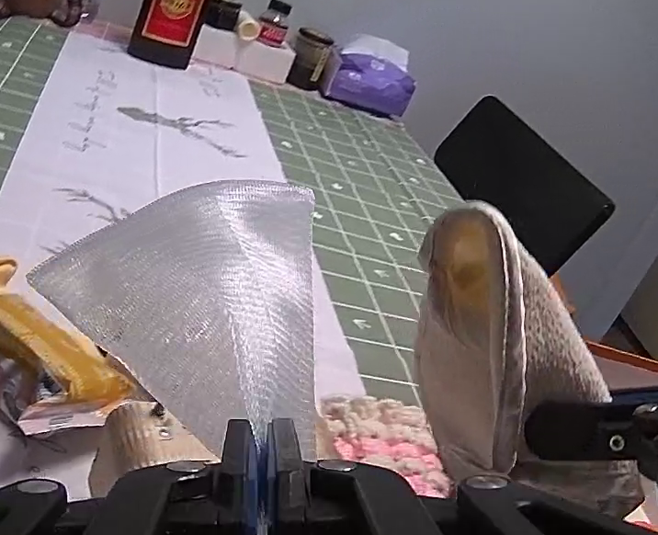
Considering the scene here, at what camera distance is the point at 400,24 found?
120.5 centimetres

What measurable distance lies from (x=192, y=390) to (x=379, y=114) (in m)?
1.10

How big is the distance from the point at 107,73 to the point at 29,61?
108 millimetres

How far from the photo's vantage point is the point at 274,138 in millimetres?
892

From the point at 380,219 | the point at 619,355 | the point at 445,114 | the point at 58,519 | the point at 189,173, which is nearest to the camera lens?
the point at 58,519

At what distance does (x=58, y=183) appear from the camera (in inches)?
22.59

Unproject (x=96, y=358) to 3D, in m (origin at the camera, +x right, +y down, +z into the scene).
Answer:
(-0.129, 0.051, 0.364)

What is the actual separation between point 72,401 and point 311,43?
0.93 metres

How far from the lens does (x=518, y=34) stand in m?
1.27

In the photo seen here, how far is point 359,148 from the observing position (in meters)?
1.00

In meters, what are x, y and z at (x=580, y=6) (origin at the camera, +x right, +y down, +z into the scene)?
(0.519, -0.525, 1.263)

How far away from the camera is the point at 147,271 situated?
0.563ft

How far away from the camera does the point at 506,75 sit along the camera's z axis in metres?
1.31

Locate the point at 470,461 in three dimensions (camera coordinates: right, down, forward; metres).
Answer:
(0.050, 0.066, 0.227)

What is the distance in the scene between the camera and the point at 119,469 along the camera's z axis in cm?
27.9

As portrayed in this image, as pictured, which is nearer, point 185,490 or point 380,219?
point 185,490

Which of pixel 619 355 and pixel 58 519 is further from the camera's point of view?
pixel 619 355

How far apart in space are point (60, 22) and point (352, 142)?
49.4 cm

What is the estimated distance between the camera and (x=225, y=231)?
0.589ft

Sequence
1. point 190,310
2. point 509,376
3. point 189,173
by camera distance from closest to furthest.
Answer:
point 190,310, point 509,376, point 189,173

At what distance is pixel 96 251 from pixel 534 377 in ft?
0.46

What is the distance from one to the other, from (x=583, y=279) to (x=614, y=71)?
554 millimetres

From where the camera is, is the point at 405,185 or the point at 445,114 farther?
the point at 445,114
